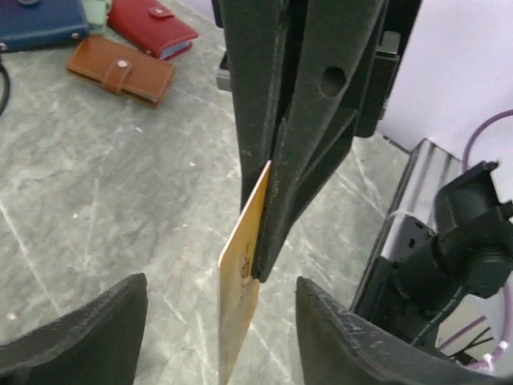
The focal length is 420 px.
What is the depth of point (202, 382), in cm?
31.7
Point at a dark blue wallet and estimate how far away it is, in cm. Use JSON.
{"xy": [23, 24], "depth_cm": 42.7}
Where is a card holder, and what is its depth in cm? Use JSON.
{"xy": [146, 23], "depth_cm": 51.1}
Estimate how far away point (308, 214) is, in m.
0.455
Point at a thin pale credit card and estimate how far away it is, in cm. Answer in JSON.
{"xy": [234, 263], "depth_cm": 13.6}
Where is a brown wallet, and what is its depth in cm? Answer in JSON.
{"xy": [131, 74], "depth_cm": 45.1}
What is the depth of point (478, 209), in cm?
33.2
